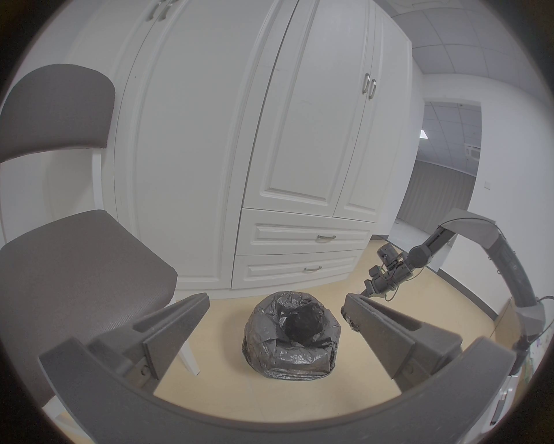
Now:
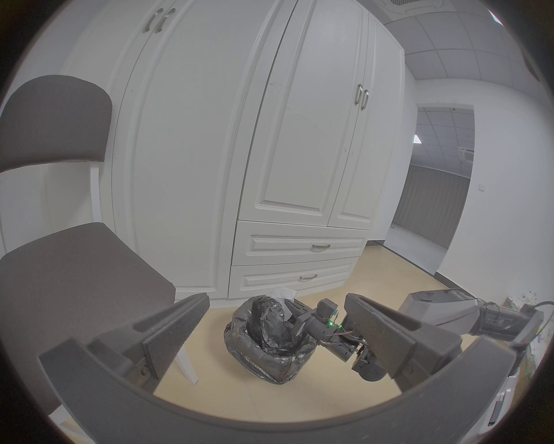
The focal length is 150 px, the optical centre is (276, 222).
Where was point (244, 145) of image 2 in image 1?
[250, 131]
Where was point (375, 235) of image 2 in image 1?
[380, 229]
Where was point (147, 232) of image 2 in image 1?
[150, 220]
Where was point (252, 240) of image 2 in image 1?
[256, 229]
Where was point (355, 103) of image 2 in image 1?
[363, 92]
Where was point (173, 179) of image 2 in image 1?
[177, 165]
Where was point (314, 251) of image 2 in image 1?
[319, 242]
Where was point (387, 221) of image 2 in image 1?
[391, 216]
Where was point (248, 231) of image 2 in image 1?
[253, 220]
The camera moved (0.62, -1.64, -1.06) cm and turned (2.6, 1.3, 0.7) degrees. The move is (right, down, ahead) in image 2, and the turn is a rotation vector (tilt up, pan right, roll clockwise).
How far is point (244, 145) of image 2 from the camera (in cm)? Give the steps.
In image 1: (250, 131)
Lens distortion: too large to triangulate
Depth ≈ 39.9 cm
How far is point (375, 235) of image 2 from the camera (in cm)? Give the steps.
In image 1: (380, 229)
Lens distortion: too large to triangulate
Depth ≈ 194.8 cm
